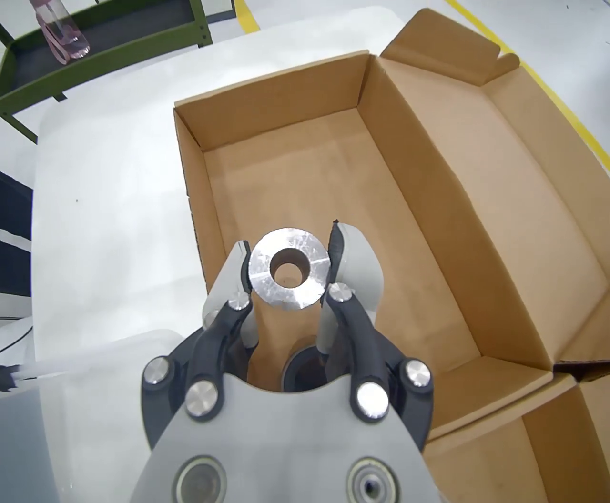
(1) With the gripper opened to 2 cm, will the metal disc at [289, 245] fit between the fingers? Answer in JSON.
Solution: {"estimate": false}
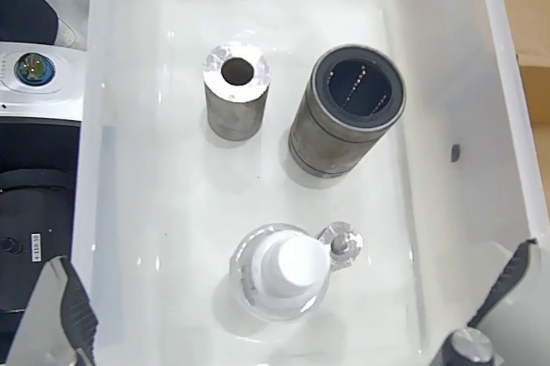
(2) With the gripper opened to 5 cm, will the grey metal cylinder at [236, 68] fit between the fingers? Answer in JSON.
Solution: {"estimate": true}
